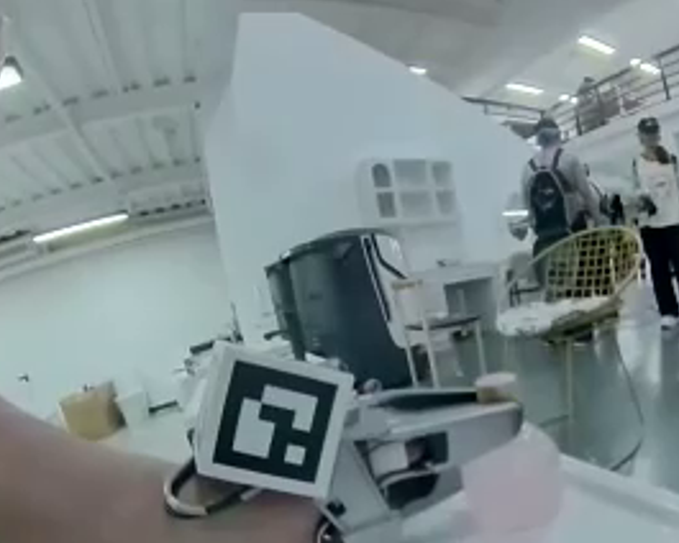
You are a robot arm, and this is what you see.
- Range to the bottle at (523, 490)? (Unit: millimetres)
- Approximately 216 mm.
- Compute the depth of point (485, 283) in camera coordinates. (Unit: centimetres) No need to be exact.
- Approximately 366 cm.
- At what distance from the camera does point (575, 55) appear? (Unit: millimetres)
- Approximately 6577 mm.
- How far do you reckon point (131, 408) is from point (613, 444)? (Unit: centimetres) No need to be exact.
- Approximately 517 cm.
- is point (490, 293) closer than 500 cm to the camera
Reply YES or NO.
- YES.
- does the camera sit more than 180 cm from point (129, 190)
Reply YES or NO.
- YES.
